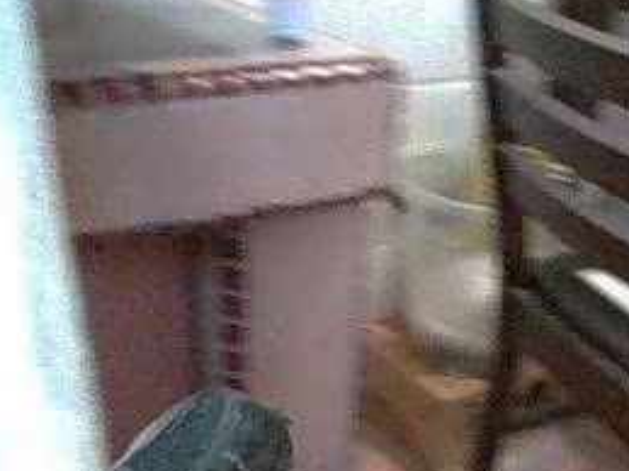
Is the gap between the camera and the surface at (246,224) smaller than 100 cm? yep
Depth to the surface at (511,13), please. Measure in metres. I'd say 0.853 m.
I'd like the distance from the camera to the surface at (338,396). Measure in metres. About 0.705 m from the camera.
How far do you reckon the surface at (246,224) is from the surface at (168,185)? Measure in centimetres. Estimated: 6.9 cm.
